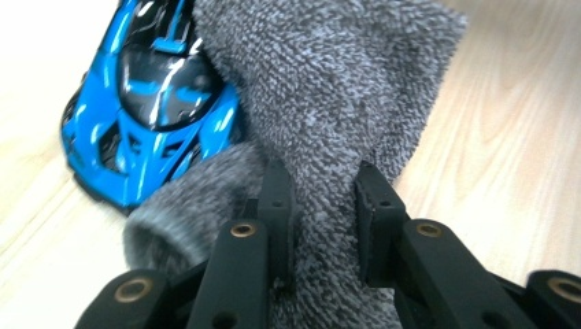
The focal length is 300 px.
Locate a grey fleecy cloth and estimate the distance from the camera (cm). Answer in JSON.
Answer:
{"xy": [328, 88], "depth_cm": 9.1}

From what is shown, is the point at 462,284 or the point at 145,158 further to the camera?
the point at 145,158

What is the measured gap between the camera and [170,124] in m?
0.118

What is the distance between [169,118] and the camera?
0.118 metres

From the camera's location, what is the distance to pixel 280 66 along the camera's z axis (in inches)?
3.66

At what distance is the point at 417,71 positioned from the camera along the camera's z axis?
3.79 inches

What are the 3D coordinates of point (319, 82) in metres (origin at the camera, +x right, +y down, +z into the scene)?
(0.009, -0.025, 0.091)

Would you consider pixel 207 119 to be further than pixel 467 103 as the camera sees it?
No

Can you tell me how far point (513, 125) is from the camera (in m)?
0.174

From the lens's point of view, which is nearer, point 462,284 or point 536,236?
point 462,284

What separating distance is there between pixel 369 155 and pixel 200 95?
0.072 metres

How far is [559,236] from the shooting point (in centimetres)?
15.3

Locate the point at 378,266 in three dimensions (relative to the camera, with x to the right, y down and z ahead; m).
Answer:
(0.023, 0.026, 0.076)

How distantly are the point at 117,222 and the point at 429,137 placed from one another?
0.521 ft

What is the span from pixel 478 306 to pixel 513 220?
5.29 inches

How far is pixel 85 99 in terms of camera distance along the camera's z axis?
0.112 meters

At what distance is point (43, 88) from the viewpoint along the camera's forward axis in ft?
0.459

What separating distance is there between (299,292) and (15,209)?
123 millimetres
